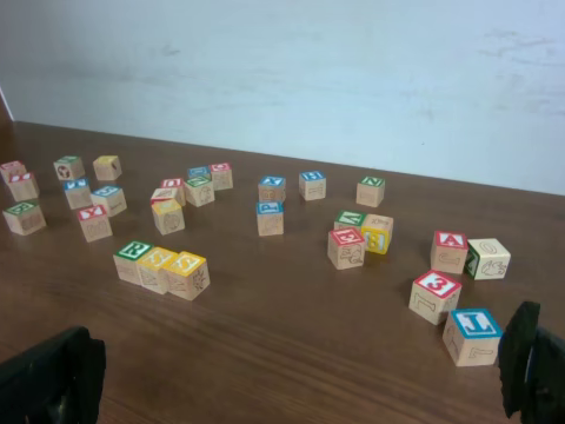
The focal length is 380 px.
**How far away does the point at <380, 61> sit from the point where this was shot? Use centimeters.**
54.9 centimeters.

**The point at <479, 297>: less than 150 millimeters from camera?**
No.

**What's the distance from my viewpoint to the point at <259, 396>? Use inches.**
10.8 inches.

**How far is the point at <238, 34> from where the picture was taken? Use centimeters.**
61.6 centimeters.

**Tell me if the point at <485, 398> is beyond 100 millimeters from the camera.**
Yes.

